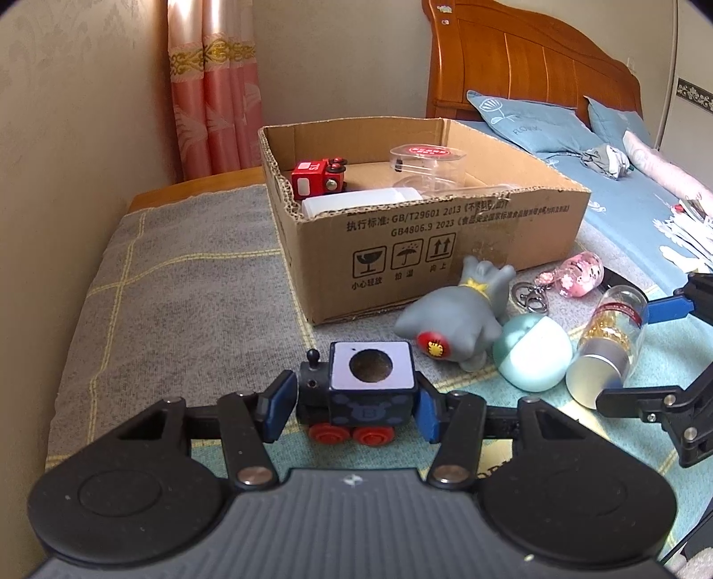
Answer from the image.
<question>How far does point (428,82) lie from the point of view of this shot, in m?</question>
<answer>Along the camera's viewing axis, point (428,82) is 1.141m out.</answer>
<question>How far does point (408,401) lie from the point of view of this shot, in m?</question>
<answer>Along the camera's viewing axis, point (408,401) is 0.122m out.</answer>
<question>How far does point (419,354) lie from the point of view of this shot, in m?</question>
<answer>Along the camera's viewing axis, point (419,354) is 0.197m out.</answer>
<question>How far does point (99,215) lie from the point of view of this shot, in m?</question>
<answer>Along the camera's viewing axis, point (99,215) is 0.283m out.</answer>
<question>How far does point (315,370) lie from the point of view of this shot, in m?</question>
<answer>Along the camera's viewing axis, point (315,370) is 0.131m out.</answer>
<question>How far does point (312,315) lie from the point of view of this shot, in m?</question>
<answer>Along the camera's viewing axis, point (312,315) is 0.201m out.</answer>
